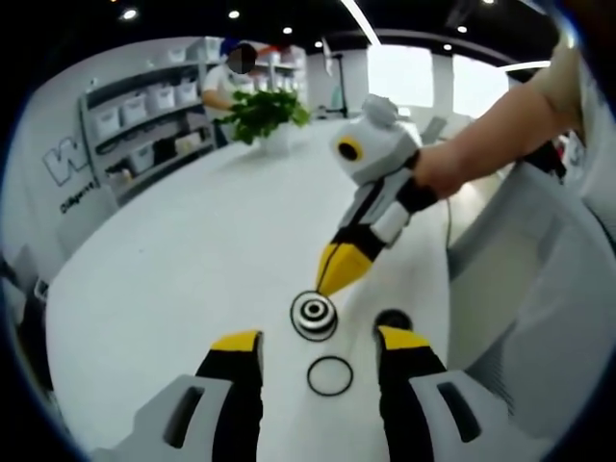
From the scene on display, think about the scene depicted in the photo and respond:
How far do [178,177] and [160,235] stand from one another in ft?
1.77

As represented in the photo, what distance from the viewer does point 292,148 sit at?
838 mm

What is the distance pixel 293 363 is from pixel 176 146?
242.9 centimetres

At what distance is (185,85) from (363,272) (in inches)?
95.72

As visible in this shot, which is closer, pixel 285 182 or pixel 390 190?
pixel 390 190

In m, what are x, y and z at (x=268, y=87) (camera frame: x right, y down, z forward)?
(-0.764, -2.424, 2.628)

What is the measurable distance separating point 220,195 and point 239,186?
6.4cm

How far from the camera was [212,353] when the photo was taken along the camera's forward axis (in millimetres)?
76

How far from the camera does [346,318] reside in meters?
0.22

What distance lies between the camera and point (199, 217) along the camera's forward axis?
1.432ft

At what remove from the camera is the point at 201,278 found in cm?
27.9

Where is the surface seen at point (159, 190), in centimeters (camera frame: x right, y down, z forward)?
(-68.6, -20.2, 69.5)

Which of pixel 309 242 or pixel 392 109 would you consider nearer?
pixel 392 109

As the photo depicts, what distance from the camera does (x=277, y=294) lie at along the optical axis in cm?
25.1

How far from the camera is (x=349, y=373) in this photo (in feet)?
0.54

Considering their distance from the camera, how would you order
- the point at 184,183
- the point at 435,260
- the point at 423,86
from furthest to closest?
1. the point at 423,86
2. the point at 184,183
3. the point at 435,260

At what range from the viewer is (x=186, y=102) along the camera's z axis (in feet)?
4.85
